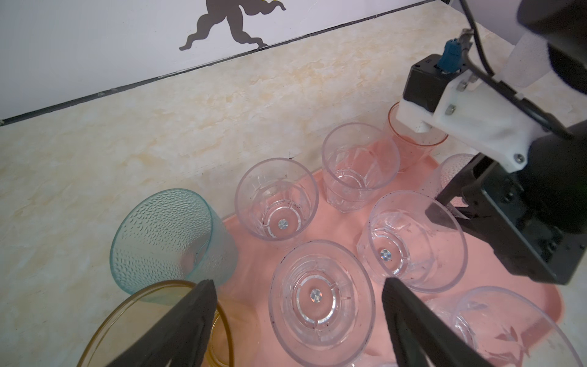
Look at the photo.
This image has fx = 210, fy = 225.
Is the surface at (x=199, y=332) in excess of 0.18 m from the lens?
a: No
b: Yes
a
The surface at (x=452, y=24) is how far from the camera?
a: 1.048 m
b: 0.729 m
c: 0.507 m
c
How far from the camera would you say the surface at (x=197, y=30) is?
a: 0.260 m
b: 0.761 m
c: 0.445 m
c
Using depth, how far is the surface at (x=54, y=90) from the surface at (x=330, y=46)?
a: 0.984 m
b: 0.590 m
b
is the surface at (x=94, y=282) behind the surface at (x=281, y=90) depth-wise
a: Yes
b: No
b
